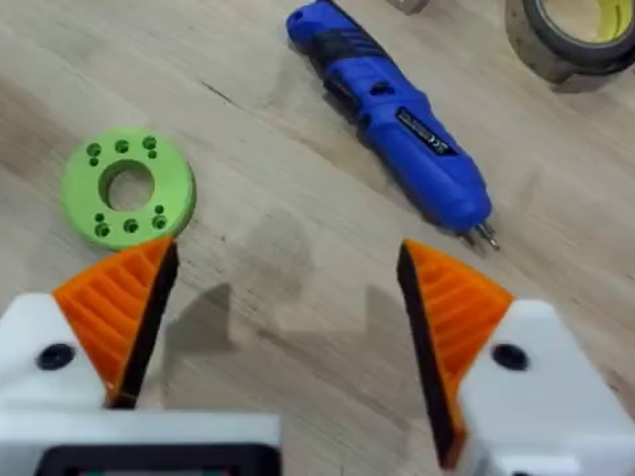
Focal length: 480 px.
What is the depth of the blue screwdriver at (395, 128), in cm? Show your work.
Real size: about 5.0 cm
Endpoints: (370, 148), (428, 104)
Size in the image = sqrt((428 - 370)^2 + (148 - 104)^2) = 73 px
Distance = focal length * real size / size in the image = 480 * 5.0 / 73 = 32.9 cm
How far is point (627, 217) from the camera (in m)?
0.378
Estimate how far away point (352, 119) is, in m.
0.377
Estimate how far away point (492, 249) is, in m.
0.365
